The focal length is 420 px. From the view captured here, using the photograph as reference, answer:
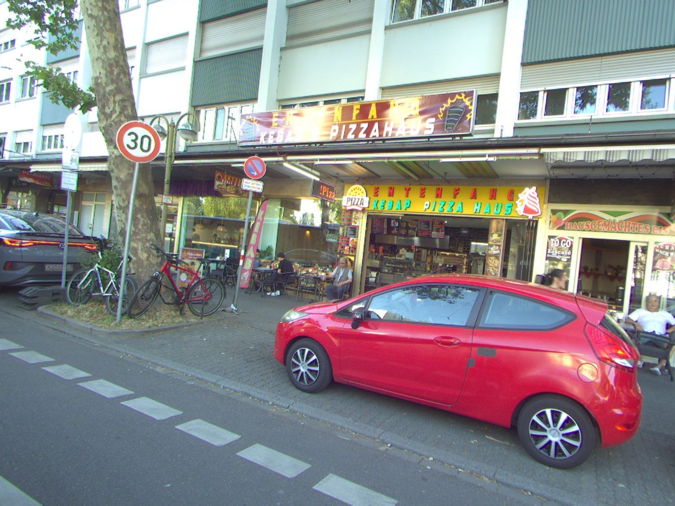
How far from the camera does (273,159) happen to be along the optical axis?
9.93 m

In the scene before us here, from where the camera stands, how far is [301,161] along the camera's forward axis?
9.62 meters

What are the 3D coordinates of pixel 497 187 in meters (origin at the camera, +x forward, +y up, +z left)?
(9.23, 1.42, -3.59)

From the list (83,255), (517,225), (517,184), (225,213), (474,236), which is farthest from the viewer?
(225,213)

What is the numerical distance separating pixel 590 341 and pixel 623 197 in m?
6.00

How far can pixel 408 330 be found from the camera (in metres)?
4.01

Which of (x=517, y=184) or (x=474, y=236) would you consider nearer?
(x=517, y=184)

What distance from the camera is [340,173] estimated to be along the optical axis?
10941mm

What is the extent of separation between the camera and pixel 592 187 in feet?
26.9

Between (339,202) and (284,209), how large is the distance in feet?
5.77

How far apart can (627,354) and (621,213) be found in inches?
232

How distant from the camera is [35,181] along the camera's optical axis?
18.4m

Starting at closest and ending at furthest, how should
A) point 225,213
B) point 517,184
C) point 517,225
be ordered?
point 517,184
point 517,225
point 225,213

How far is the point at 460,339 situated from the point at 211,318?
17.0 feet

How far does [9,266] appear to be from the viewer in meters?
7.76

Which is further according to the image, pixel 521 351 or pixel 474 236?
pixel 474 236

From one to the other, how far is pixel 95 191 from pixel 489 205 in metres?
16.3

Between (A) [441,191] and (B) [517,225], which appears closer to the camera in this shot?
(A) [441,191]

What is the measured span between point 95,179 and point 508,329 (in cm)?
1712

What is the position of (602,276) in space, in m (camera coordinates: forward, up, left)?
(12.55, -0.70, -8.21)

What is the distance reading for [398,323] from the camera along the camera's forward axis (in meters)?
4.11

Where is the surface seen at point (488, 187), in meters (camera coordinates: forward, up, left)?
(9.30, 1.42, -3.41)

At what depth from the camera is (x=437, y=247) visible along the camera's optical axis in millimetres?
15086
